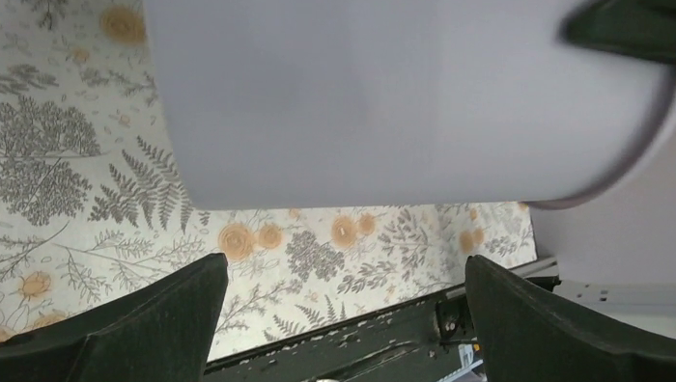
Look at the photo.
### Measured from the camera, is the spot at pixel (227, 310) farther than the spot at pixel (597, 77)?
yes

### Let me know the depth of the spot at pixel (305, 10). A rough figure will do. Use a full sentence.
The range from the camera to the spot at pixel (305, 10) is 7 in.

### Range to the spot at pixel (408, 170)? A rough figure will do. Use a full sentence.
In camera coordinates, the spot at pixel (408, 170) has a depth of 9 in.

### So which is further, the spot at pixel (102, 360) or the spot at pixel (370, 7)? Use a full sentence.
Of the pair the spot at pixel (102, 360) and the spot at pixel (370, 7), the one farther out is the spot at pixel (370, 7).

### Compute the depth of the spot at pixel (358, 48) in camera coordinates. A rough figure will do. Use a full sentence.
The camera is separated from the spot at pixel (358, 48) by 8 in.

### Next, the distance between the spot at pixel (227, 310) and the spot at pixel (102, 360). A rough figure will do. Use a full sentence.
Taking depth into account, the spot at pixel (227, 310) and the spot at pixel (102, 360) are 15 in apart.

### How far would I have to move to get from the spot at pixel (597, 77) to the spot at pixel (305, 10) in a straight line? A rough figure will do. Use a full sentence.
The spot at pixel (597, 77) and the spot at pixel (305, 10) are 6 in apart.

